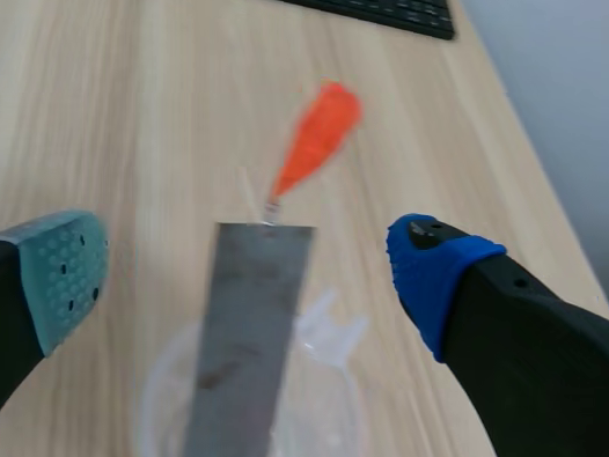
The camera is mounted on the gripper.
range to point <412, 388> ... 303 millimeters.
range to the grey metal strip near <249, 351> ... 202 millimeters.
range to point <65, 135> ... 307 millimeters.
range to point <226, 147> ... 348 millimeters.
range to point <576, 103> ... 624 millimeters.
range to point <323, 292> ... 315 millimeters.
